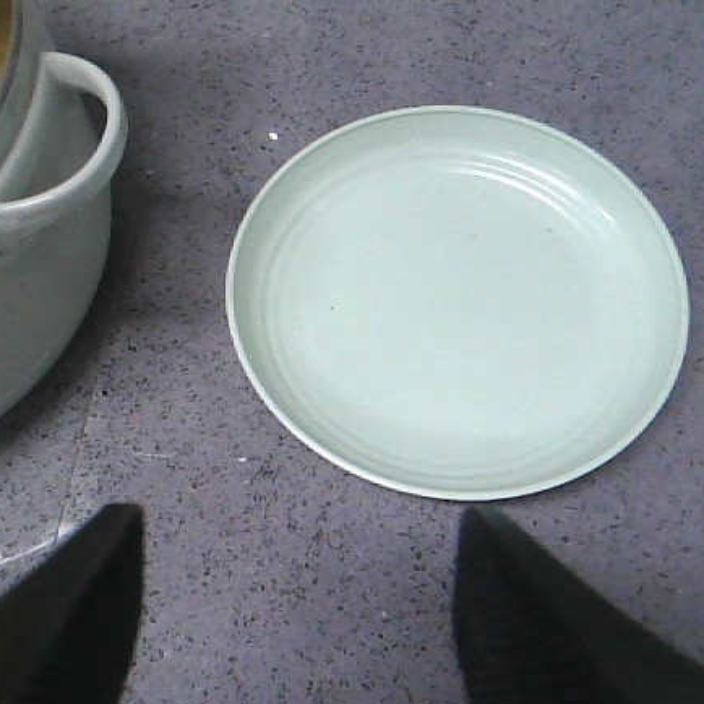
Quick check: the plate wider than 0.1 metres?
=> Yes
